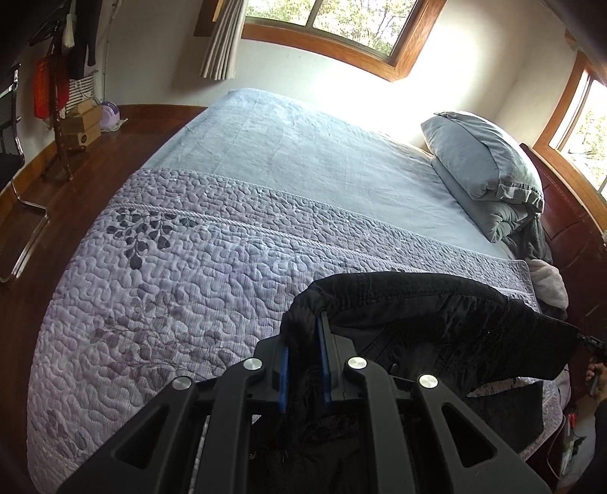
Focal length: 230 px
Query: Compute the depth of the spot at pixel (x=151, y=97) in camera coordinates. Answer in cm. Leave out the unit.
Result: 133.7
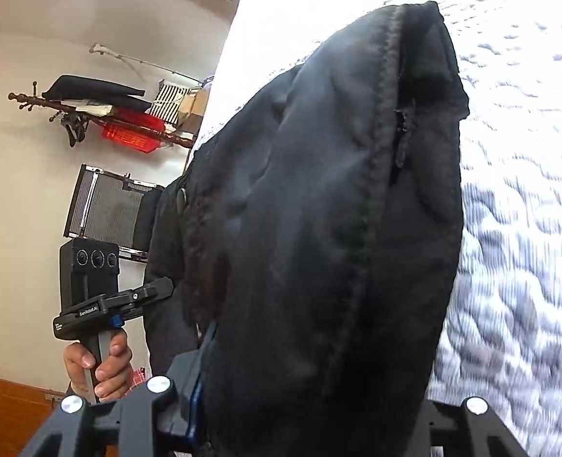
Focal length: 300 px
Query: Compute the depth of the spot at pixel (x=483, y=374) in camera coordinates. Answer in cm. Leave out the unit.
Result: 12.0
